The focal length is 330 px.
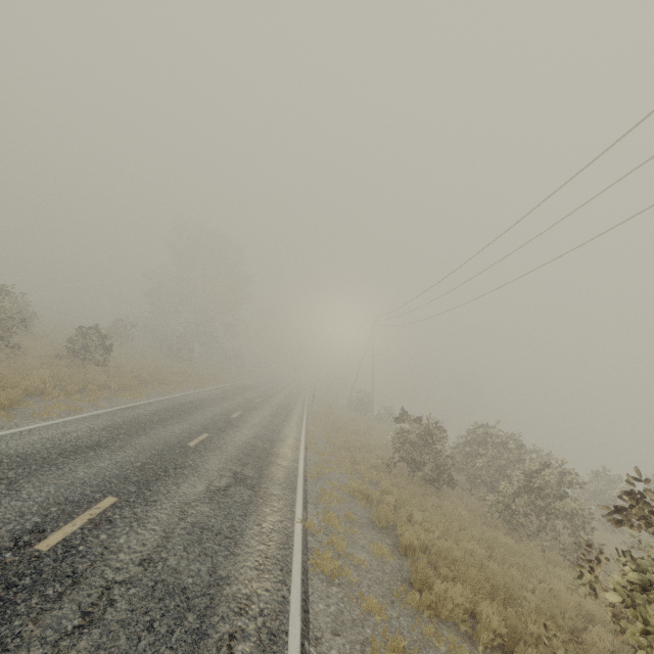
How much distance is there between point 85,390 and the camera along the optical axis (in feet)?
46.1

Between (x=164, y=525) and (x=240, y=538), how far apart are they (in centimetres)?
140

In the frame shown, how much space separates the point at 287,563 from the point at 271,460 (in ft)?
18.2

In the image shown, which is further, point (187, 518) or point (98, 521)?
point (187, 518)

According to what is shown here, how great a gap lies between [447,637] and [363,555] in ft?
7.17

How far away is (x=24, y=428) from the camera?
325 inches

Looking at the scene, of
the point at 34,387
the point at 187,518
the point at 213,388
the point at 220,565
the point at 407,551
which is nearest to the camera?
the point at 220,565

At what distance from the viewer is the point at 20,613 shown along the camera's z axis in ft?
11.5

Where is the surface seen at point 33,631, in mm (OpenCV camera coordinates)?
(-3023, 3129, 3365)

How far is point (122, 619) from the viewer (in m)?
3.79

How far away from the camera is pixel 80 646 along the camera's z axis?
3.36m

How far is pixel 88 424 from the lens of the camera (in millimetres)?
9695

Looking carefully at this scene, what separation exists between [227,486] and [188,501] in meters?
1.38

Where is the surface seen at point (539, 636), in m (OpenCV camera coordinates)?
(4.06, 5.92, 6.26)

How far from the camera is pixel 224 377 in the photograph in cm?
3416

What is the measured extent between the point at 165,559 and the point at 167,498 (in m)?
1.94

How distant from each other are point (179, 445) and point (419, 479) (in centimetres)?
959

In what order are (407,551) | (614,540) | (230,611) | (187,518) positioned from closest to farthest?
(230,611) → (187,518) → (407,551) → (614,540)

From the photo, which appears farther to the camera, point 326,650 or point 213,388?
point 213,388

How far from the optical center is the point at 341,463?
47.3 feet

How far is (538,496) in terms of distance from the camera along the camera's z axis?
12.1 m

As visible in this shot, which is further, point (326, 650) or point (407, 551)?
point (407, 551)

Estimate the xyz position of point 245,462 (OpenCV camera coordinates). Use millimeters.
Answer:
(-2556, 4260, 10289)
